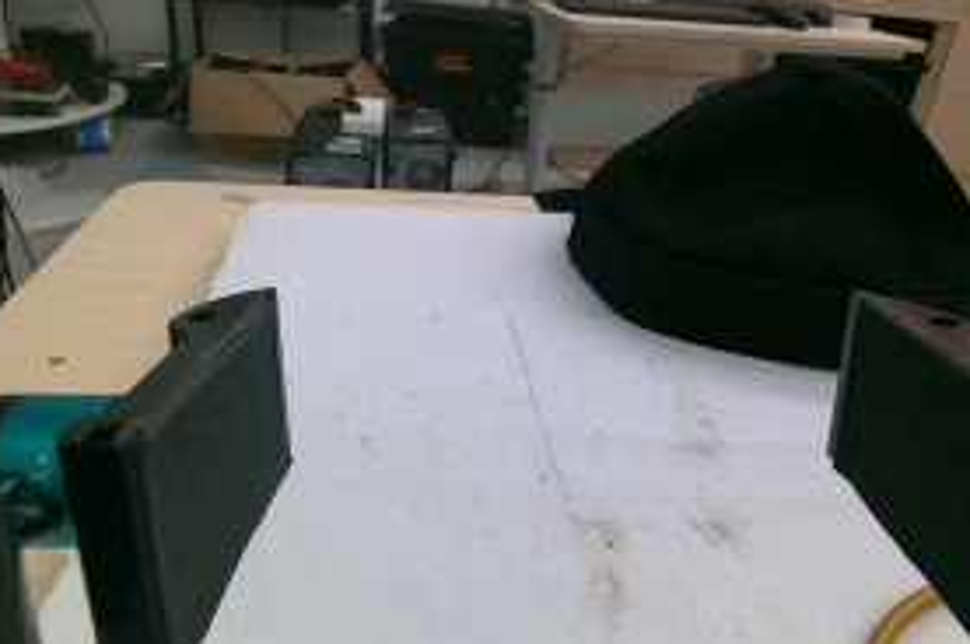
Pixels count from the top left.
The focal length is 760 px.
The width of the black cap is 16cm.
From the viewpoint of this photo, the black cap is 34cm away.
